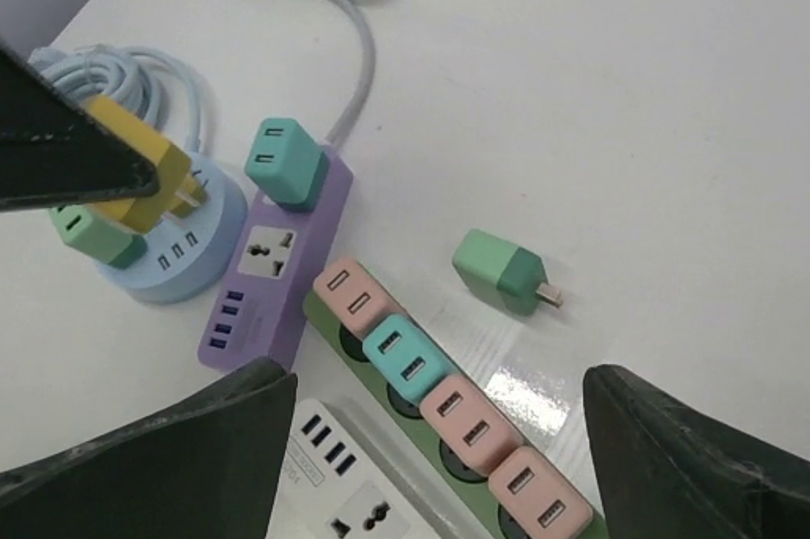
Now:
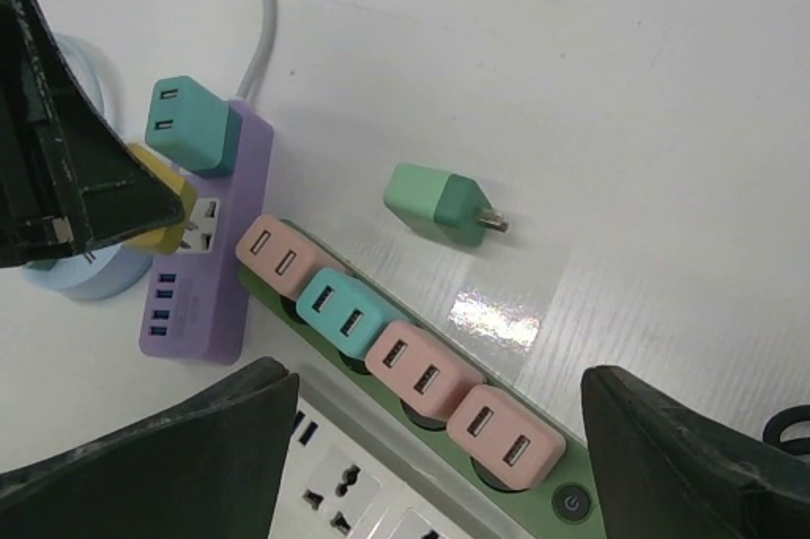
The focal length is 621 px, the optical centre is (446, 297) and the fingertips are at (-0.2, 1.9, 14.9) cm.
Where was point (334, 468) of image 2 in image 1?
[366, 502]
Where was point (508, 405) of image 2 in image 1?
[548, 470]
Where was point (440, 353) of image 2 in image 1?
[490, 411]
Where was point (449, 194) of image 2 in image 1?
[515, 265]
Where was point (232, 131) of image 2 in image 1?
[320, 173]
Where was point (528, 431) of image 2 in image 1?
[565, 496]
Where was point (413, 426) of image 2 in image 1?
[449, 475]
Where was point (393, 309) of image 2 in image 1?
[449, 362]
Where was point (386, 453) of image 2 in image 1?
[415, 496]
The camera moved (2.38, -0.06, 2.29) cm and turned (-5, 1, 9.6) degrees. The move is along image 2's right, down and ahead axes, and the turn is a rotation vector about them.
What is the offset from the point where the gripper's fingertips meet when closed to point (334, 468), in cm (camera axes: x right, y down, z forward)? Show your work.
Same point in image 1: (366, 502)
Lens distortion: small
With the camera's turn undone = (366, 502) rotated by (5, -1, -9.6) degrees = (387, 455)
Parallax in x = 387 - 334 = 53 px
Pixels from centre = 387 - 446 = -59 px
Depth = (focal length * move right - pixels from centre * move ahead) / parallax = (621 * 2.38 - (-59) * 2.29) / 53 = (1477.98 - (-135.11)) / 53 = 1613.09 / 53 = 30.4 cm
Right of the camera = (x - centre x) * depth / focal length = (334 - 446) * 30.4 / 621 = -5.5 cm
Down from the camera = (y - centre y) * depth / focal length = (468 - 297) * 30.4 / 621 = 8.4 cm
From the fingertips = (right, down, depth) - fingertips = (-5.5, 8.4, 30.4) - (-0.2, 1.9, 14.9) = (-5.3, 6.5, 15.5) cm
Between the fingers? no
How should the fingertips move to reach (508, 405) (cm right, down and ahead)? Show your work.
Same point in image 1: (548, 470)
Lens distortion: small
With the camera's turn undone = (548, 470) rotated by (5, -1, -9.6) degrees = (557, 395)
Parallax in x = 557 - 508 = 49 px
Pixels from centre = 557 - 446 = 111 px
Depth = (focal length * move right - pixels from centre * move ahead) / parallax = (621 * 2.38 - 111 * 2.29) / 49 = (1477.98 - 254.19) / 49 = 1223.79 / 49 = 25.0 cm
Right of the camera = (x - centre x) * depth / focal length = (508 - 446) * 25.0 / 621 = 2.5 cm
Down from the camera = (y - centre y) * depth / focal length = (405 - 297) * 25.0 / 621 = 4.3 cm
From the fingertips = (right, down, depth) - fingertips = (2.5, 4.3, 25.0) - (-0.2, 1.9, 14.9) = (2.7, 2.4, 10.1) cm
Between the fingers? no
